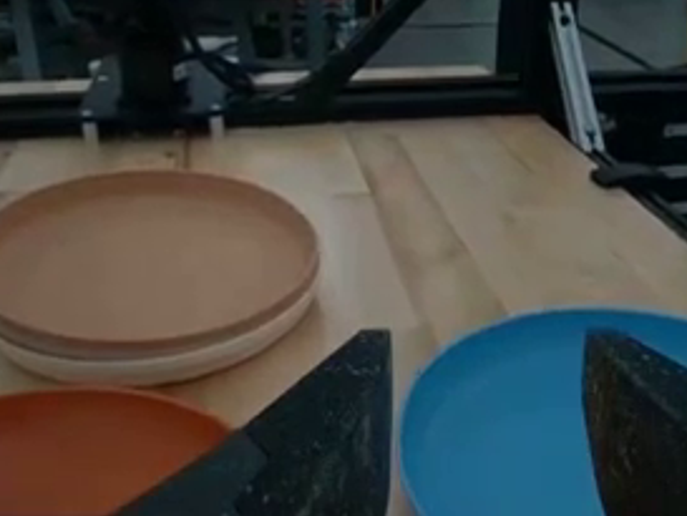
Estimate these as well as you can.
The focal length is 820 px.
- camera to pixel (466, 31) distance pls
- 3.704 metres.
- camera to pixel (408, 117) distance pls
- 0.769 metres.
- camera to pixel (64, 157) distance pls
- 0.685 metres.
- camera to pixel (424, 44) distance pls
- 3.530 metres.
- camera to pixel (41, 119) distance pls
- 0.723 metres.
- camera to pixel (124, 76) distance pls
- 0.720 metres.
